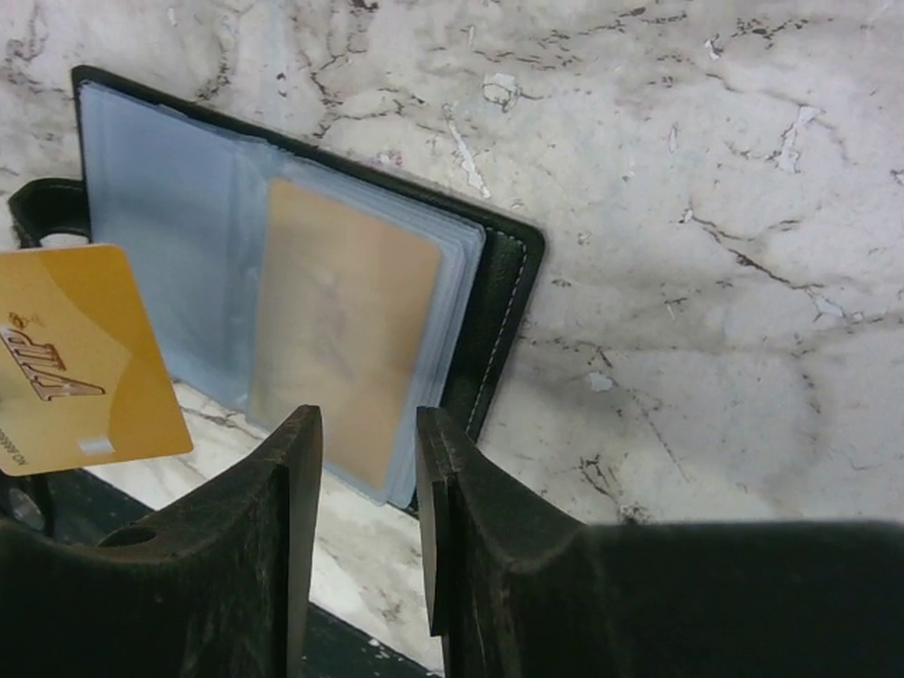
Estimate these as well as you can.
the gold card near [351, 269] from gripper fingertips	4.1 centimeters
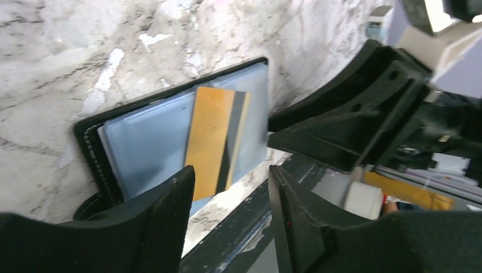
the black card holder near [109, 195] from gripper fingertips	6.8 centimeters
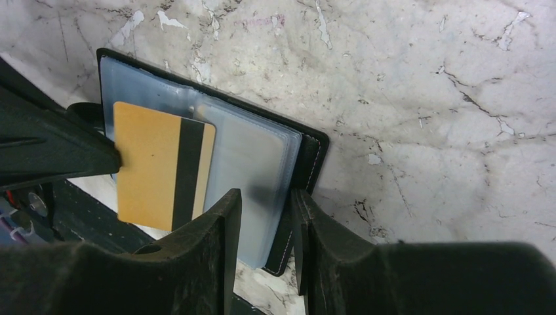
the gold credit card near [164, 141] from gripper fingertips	6.4 centimeters
